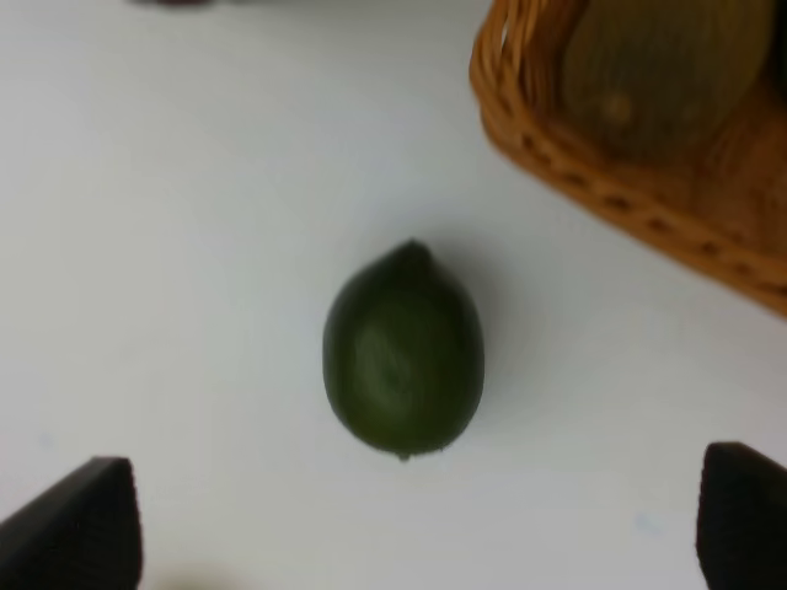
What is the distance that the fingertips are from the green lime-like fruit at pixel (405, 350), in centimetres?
The gap from the gripper tips to the green lime-like fruit at pixel (405, 350) is around 10.5 cm.
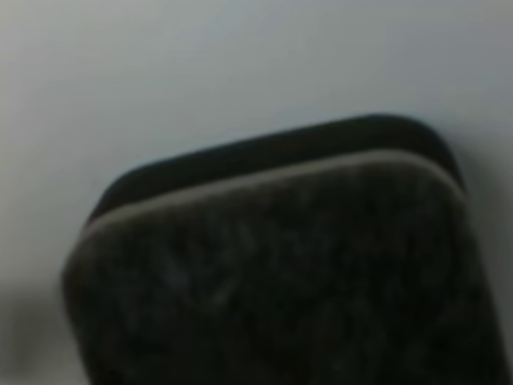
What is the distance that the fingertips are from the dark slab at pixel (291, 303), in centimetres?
The gap from the gripper tips to the dark slab at pixel (291, 303) is around 2.2 cm.
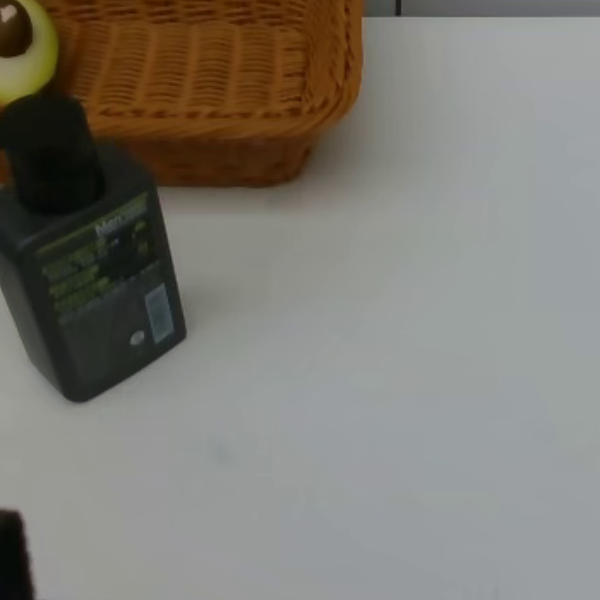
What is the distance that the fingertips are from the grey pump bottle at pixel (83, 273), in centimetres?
The gap from the gripper tips to the grey pump bottle at pixel (83, 273) is around 31.5 cm.
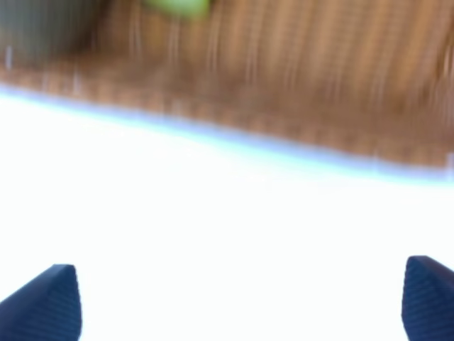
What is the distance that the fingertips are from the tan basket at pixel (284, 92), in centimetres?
The gap from the gripper tips to the tan basket at pixel (284, 92) is around 15.9 cm.
